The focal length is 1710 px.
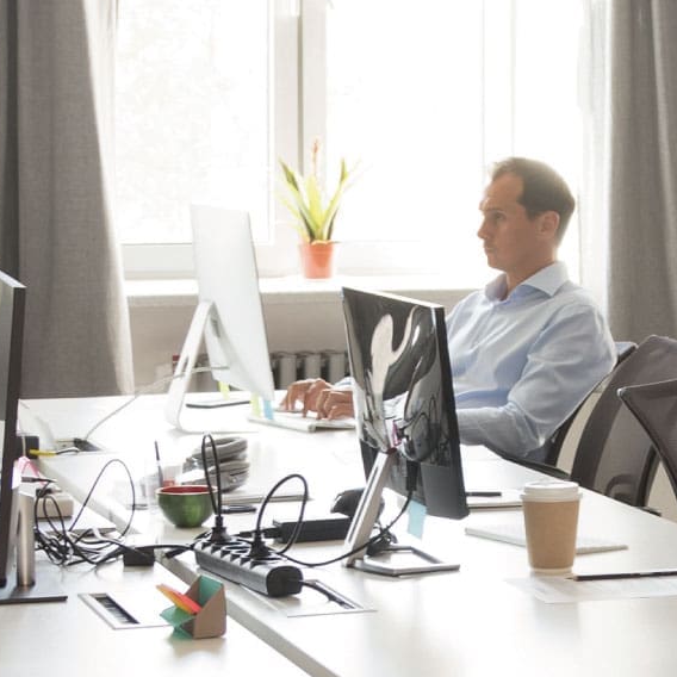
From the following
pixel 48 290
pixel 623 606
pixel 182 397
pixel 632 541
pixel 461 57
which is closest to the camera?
pixel 623 606

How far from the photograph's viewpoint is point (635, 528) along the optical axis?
2579mm

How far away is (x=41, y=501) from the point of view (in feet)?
8.99

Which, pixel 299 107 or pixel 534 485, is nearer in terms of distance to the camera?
pixel 534 485

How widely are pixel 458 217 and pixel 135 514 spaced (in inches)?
108

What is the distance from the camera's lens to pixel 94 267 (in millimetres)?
4490

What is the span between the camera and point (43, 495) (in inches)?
103

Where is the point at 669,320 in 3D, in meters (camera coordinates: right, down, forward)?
(0.96, -0.05, 4.91)

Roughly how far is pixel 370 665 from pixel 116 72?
11.0 feet

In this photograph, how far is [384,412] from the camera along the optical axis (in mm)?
2397

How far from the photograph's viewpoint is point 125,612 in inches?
80.3

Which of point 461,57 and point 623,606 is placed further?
point 461,57

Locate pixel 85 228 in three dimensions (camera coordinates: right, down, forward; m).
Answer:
(-0.66, -0.29, 4.48)

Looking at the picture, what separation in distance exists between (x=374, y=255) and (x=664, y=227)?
2.93 ft

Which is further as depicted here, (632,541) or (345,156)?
(345,156)

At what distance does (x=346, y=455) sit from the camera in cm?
323

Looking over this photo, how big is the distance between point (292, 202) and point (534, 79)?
0.88 metres

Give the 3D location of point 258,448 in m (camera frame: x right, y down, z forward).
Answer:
(-0.16, 0.21, 3.32)

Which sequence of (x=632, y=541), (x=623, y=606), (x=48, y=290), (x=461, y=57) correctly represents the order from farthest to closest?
(x=461, y=57) → (x=48, y=290) → (x=632, y=541) → (x=623, y=606)

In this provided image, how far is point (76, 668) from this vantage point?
178cm

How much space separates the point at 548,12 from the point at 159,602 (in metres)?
3.48

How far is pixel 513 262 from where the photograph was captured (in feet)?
12.3

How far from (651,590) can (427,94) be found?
329 centimetres
